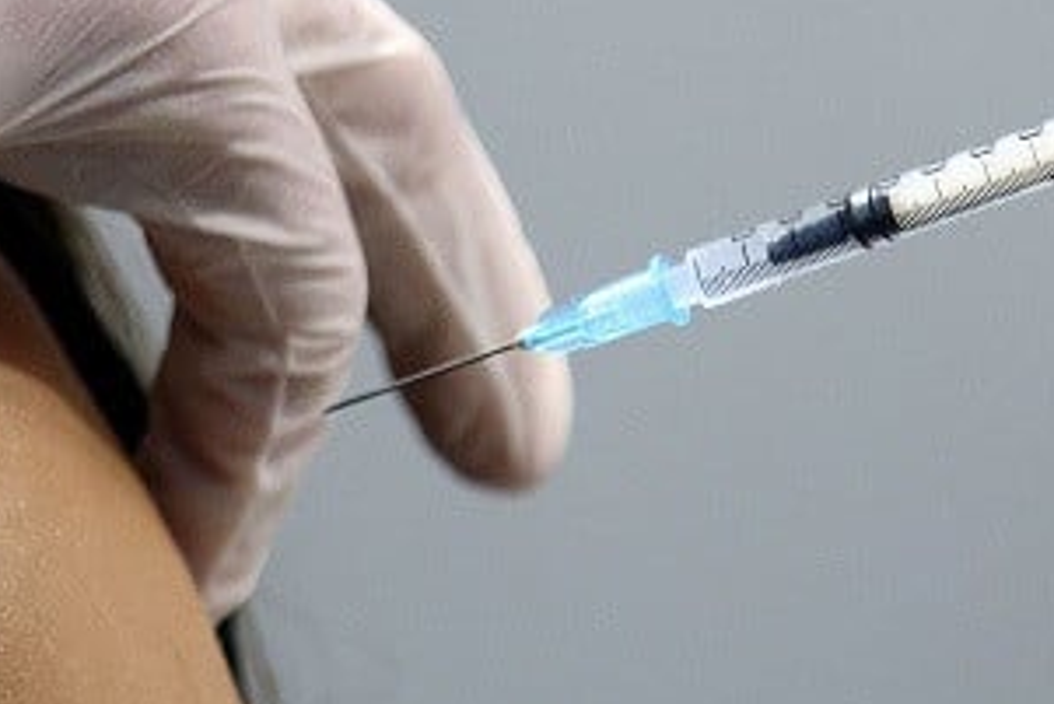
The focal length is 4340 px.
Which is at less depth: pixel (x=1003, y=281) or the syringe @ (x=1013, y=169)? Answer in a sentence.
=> The syringe @ (x=1013, y=169) is closer to the camera.
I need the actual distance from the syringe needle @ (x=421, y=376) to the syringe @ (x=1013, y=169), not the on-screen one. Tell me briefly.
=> 9.2 cm or so.
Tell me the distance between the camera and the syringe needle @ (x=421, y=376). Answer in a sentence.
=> The depth is 53.0 cm.
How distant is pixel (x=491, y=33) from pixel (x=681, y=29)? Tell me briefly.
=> Around 2.8 cm.
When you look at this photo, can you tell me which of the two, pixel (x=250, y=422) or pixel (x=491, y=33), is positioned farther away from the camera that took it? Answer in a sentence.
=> Pixel (x=491, y=33) is the farther one.
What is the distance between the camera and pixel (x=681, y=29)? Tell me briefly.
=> 64.1 cm.
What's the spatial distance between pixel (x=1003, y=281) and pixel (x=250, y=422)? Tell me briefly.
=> 16.0 cm
